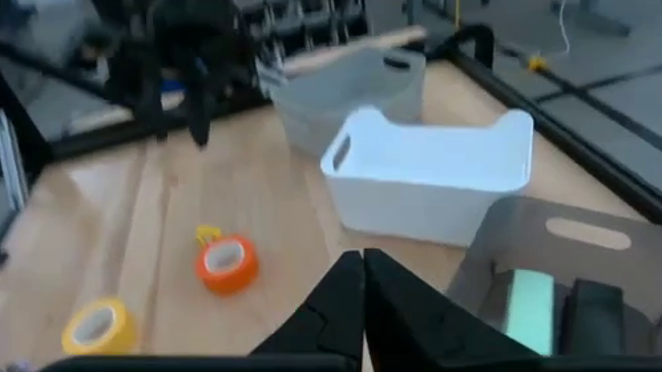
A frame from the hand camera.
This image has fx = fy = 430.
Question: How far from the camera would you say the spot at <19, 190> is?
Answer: Roughly 25.0 inches.

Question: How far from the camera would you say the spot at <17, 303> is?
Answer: Roughly 18.3 inches.

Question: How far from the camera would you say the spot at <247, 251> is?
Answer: Roughly 17.3 inches.

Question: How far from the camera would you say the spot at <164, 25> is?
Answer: Roughly 15.6 inches.

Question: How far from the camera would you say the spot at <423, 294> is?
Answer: Roughly 3.1 inches.

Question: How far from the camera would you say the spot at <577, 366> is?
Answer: Roughly 1.4 inches.

